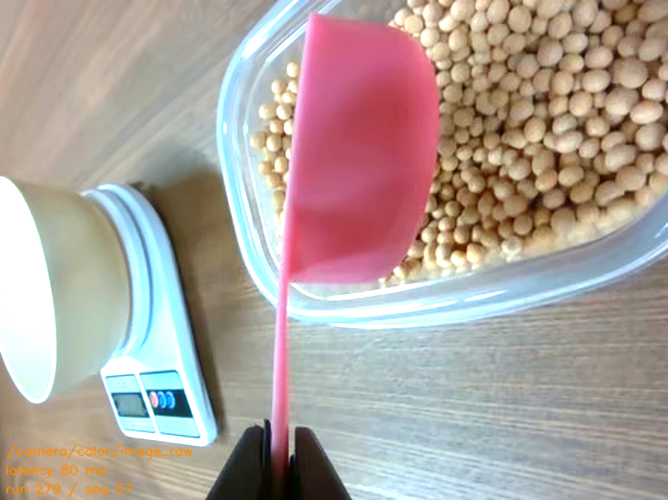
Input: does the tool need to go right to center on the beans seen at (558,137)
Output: Yes
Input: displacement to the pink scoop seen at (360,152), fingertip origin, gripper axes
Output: Right by 17 millimeters, up by 50 millimeters and forward by 37 millimeters
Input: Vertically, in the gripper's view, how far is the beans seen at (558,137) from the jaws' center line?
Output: Up by 48 millimeters
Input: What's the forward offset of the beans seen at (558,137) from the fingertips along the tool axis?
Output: Approx. 72 millimeters
